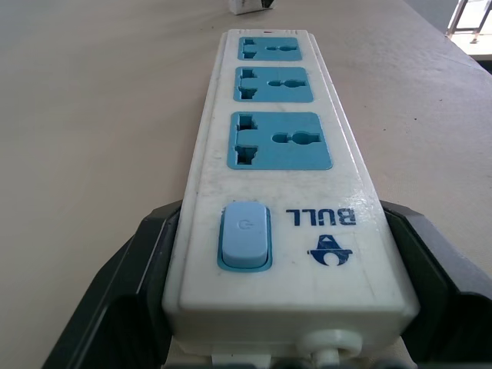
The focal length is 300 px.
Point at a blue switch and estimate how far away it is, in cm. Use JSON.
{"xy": [244, 242], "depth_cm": 7.1}
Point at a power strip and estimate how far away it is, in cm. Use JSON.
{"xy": [287, 268], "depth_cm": 7.0}
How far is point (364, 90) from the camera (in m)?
0.198
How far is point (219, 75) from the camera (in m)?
0.143
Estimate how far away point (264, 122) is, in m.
0.112
